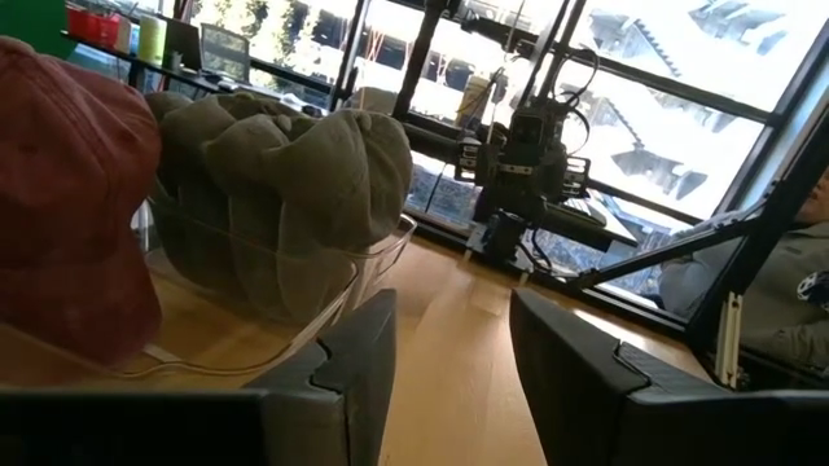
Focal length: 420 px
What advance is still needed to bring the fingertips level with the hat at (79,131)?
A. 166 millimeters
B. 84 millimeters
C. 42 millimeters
A
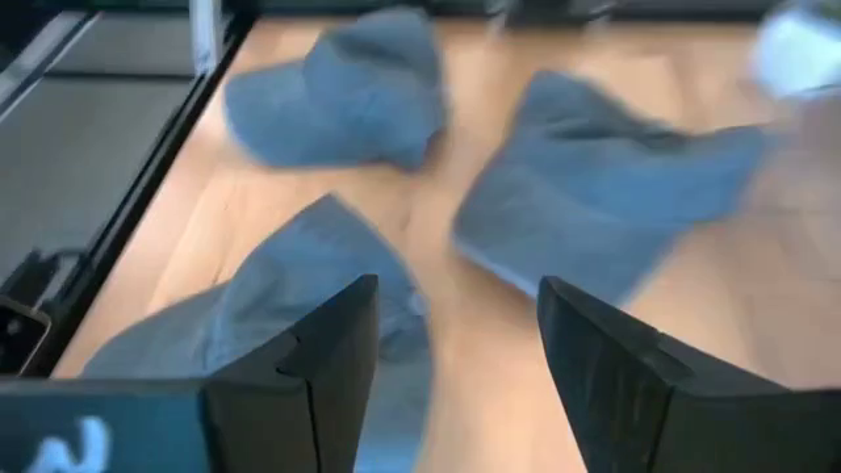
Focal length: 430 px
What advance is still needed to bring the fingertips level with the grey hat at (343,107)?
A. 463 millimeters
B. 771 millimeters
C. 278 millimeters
C
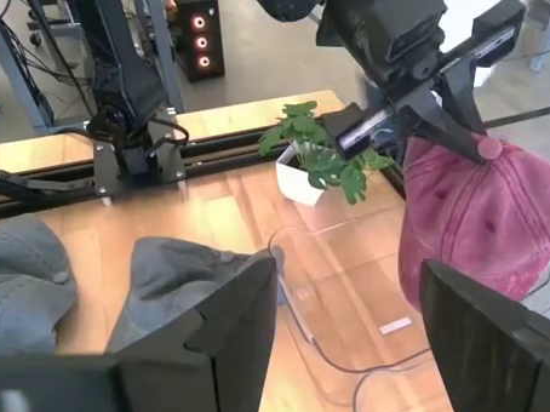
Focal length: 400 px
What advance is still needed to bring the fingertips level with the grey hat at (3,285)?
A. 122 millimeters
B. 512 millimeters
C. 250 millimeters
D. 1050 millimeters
C
